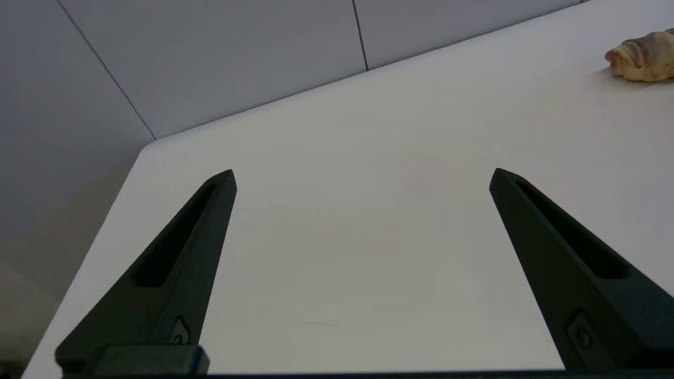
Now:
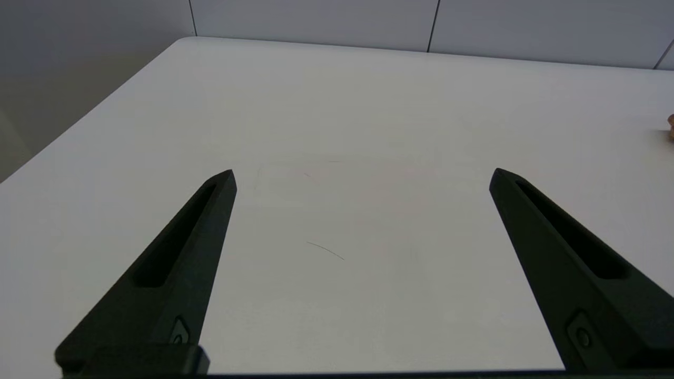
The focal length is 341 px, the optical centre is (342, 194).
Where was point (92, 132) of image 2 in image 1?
[91, 276]
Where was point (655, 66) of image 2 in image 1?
[581, 1]
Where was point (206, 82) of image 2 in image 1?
[176, 184]
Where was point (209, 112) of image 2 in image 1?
hidden
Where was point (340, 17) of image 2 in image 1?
[275, 71]
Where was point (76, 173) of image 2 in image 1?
hidden
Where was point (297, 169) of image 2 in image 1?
[280, 245]
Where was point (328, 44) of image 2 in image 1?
[275, 98]
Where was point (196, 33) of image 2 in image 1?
[154, 138]
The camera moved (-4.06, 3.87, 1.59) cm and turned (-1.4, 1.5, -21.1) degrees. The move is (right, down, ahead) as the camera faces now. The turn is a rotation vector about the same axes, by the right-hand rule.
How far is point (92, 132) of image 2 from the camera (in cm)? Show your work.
In image 1: (91, 276)
Lens distortion: small
With the camera's turn undone = (91, 276) rotated by (1.4, -1.5, 21.1) degrees = (66, 170)
Parallax in y = 170 - 132 = 38 px
Pixels from centre = 170 - 194 = -24 px
Depth = (focal length * move down - pixels from centre * move ahead) / parallax = (341 * 3.87 - (-24) * 1.59) / 38 = (1319.67 - (-38.16)) / 38 = 1357.83 / 38 = 35.7 cm
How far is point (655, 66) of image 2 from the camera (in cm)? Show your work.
In image 1: (581, 1)
Lens distortion: small
With the camera's turn undone = (581, 1) rotated by (1.4, -1.5, 21.1) degrees = (625, 91)
Parallax in x = 625 - 655 = -30 px
Pixels from centre = 625 - 342 = 283 px
Depth = (focal length * move right - pixels from centre * move ahead) / parallax = (341 * (-4.06) - 283 * 1.59) / (-30) = (-1384.46 - 449.97) / (-30) = -1834.43 / (-30) = 61.1 cm
